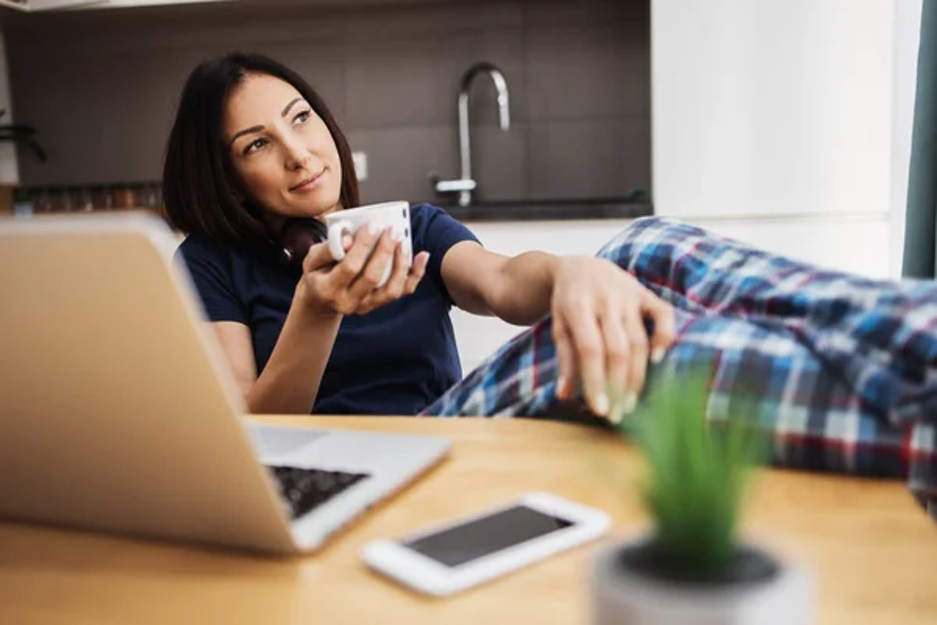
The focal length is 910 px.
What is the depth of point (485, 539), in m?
0.53
